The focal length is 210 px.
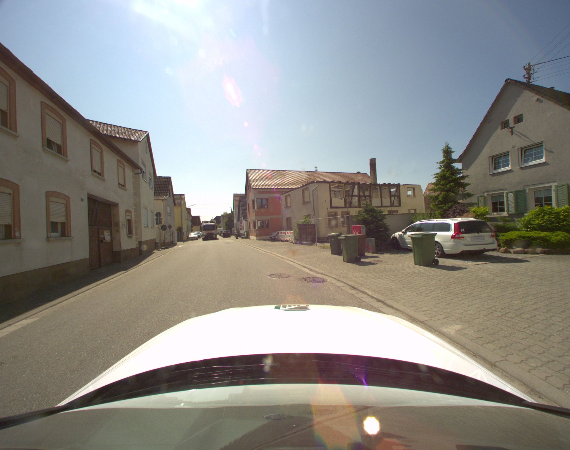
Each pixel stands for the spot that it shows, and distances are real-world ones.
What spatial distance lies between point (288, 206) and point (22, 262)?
19796 mm

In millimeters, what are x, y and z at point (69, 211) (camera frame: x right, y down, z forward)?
(-7824, -446, 7600)

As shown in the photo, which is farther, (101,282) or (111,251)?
(111,251)

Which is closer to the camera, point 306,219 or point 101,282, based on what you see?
point 101,282

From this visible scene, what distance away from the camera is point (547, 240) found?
815 cm

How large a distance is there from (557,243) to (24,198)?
17.5 meters

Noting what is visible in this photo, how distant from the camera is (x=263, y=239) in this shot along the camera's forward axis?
95.9 feet

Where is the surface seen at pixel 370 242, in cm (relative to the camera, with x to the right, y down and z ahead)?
(402, 89, 1055)

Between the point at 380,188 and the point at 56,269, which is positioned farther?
the point at 380,188

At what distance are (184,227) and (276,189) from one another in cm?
2757

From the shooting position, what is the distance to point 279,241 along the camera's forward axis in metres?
24.3

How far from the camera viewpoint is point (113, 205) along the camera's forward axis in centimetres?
1168

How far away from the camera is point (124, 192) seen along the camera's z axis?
12635 millimetres

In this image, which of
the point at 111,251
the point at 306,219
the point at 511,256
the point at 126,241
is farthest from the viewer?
the point at 306,219

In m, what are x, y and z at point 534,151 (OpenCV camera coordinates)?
(12.54, -3.63, 10.92)

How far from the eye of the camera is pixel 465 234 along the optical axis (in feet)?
25.1

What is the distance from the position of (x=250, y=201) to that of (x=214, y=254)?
2064cm

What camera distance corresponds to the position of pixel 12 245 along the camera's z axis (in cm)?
538

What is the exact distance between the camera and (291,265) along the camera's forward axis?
8.51 meters

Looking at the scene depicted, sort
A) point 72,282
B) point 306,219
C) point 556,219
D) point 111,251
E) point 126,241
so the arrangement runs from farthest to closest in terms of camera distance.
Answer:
point 306,219 > point 126,241 > point 111,251 > point 556,219 > point 72,282

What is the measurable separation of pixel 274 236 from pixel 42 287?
68.3ft

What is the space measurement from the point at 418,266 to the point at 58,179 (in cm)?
1213

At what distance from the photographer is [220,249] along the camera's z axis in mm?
17091
